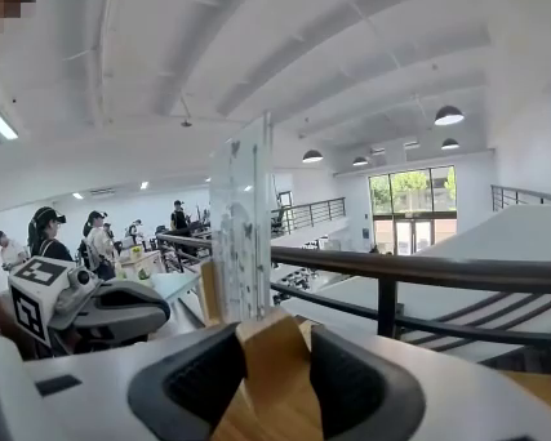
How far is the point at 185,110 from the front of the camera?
366.6cm

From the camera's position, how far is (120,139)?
325.5cm

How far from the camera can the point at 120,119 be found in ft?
10.052

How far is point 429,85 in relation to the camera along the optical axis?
320.6cm

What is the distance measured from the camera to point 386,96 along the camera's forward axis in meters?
3.919

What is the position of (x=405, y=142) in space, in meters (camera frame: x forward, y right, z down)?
(4.941, 3.873, -2.361)

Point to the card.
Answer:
[241,218]

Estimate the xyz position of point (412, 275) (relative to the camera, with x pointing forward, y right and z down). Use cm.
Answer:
(48.5, 39.9, 15.9)

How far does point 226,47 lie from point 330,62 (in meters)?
1.903

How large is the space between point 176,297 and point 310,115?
16.968ft

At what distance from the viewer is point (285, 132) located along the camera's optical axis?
5518 millimetres

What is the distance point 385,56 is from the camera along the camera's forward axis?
268.2 centimetres

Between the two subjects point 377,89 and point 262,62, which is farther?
point 377,89

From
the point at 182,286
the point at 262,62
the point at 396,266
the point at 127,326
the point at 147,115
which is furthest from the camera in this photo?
the point at 147,115

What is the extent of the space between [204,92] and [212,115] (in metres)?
0.952

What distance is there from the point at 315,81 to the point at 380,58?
1.385 m

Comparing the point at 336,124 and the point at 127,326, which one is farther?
the point at 336,124

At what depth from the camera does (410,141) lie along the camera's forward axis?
485.0 centimetres
